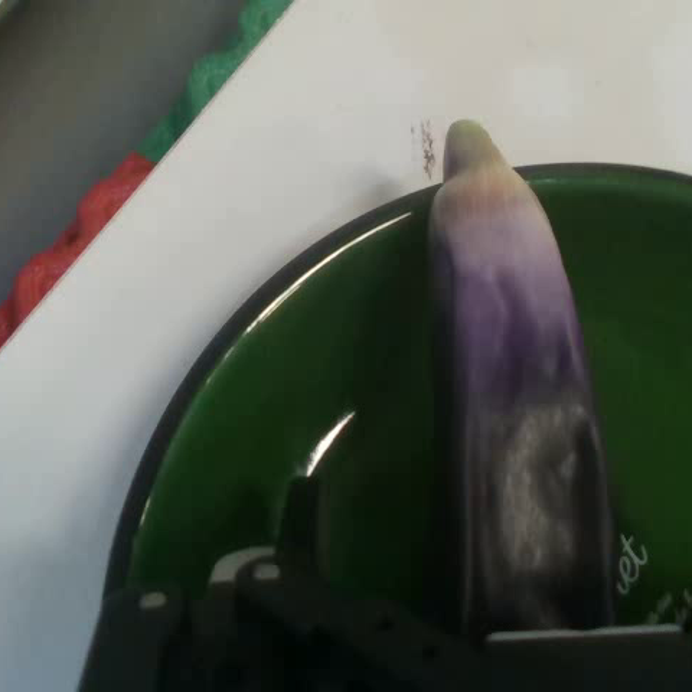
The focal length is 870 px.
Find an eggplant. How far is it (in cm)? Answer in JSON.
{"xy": [531, 555], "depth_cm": 17.8}
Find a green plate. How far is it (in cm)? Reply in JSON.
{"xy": [691, 273], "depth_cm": 23.4}
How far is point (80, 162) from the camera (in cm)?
49.0
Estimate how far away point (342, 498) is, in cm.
21.9
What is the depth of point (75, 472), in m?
0.221
